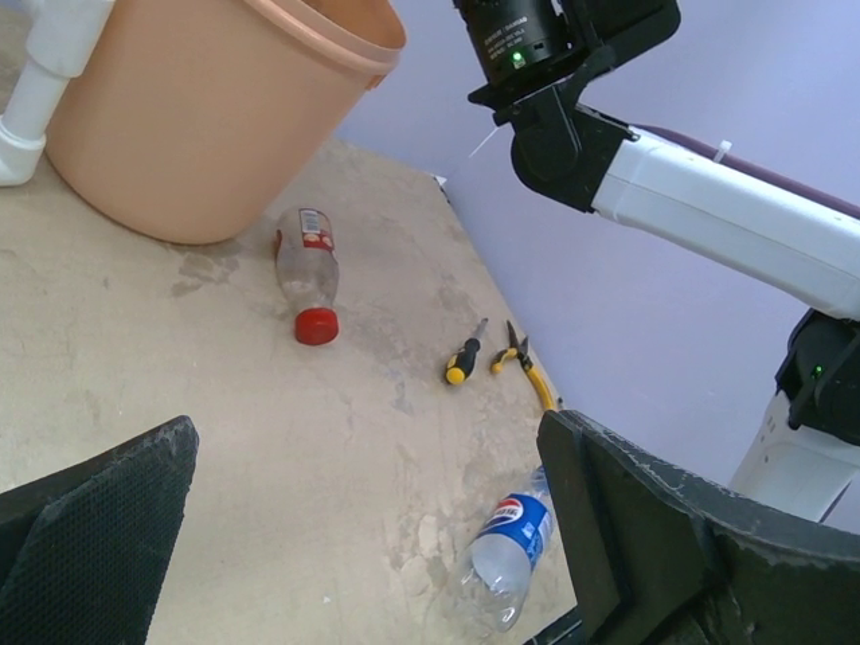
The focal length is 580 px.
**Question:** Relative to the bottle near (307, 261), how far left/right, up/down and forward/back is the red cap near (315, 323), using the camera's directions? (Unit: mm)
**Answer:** Right 13 millimetres, down 61 millimetres and back 29 millimetres.

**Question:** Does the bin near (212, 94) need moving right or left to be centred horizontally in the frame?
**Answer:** Right.

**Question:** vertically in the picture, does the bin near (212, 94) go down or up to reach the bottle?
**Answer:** Down.

